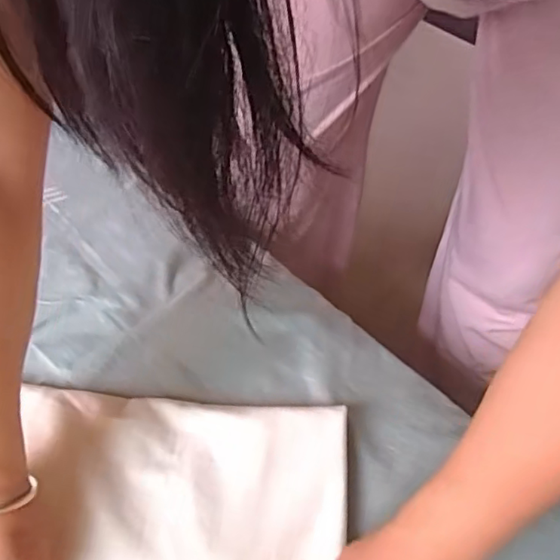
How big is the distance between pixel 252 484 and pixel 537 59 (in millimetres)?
452

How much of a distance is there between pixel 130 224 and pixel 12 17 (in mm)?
369

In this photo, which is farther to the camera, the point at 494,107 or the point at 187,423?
the point at 494,107

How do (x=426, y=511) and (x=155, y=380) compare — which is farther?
(x=155, y=380)

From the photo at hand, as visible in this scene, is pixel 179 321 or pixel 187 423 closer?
pixel 187 423

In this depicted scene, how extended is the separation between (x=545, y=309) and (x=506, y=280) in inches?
11.79

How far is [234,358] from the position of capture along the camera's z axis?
483 mm

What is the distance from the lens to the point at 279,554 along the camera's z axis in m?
0.361

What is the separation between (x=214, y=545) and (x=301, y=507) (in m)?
0.066

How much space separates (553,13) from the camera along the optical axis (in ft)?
1.769

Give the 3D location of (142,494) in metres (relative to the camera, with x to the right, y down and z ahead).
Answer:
(-0.101, 0.158, 0.385)

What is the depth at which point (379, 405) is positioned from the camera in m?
0.463

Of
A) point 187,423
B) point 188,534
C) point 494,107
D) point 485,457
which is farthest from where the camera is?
point 494,107

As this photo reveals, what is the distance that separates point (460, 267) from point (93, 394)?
408 millimetres

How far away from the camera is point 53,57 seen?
0.748ft

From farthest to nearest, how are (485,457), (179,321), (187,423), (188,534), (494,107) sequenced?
(494,107)
(179,321)
(187,423)
(188,534)
(485,457)

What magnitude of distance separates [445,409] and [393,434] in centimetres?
5.9

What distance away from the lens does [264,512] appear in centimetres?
37.9

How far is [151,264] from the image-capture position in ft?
1.793

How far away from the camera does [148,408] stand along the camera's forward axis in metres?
0.430

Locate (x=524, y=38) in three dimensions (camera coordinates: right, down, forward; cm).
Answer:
(21.9, -21.0, 55.5)

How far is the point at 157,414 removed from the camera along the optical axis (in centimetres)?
42.6

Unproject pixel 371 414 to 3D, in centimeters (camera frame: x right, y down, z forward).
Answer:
(7.4, 11.3, 45.3)
